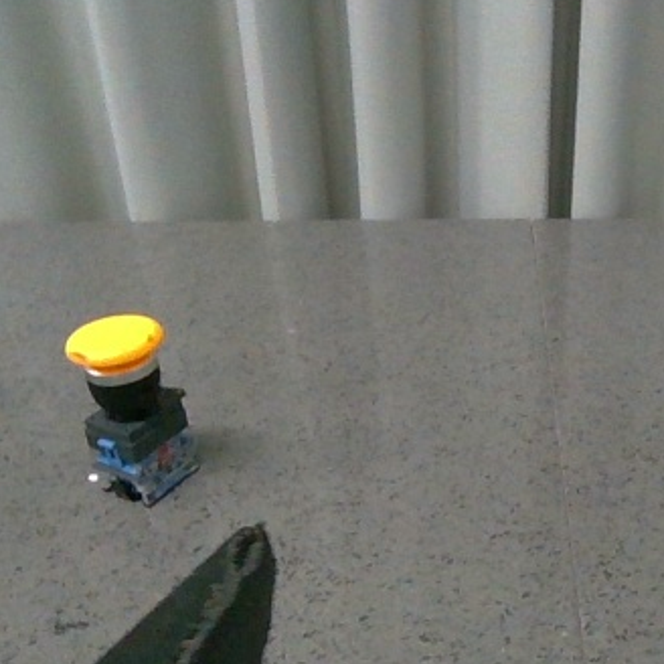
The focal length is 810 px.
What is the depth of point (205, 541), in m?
0.334
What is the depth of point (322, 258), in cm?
59.7
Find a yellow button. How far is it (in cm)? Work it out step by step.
Location: (114, 345)
Edges: (68, 354), (165, 334)
Apparent size = √((165 − 68)² + (354 − 334)²) = 99 px
Physical size ≈ 3.8 cm
Depth = focal length × physical size ÷ apparent size = 810 × 3.8 ÷ 99 = 31.1 cm
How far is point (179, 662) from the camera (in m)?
0.073
